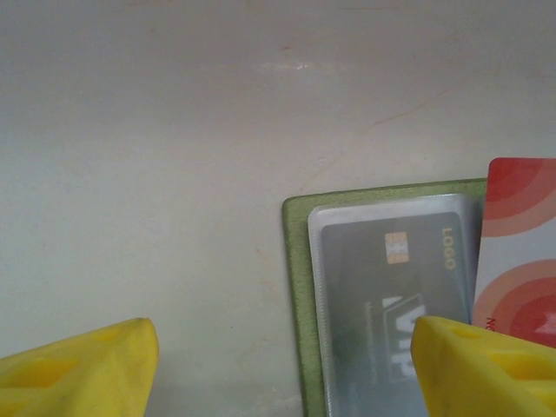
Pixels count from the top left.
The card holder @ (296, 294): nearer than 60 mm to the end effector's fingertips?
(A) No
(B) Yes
B
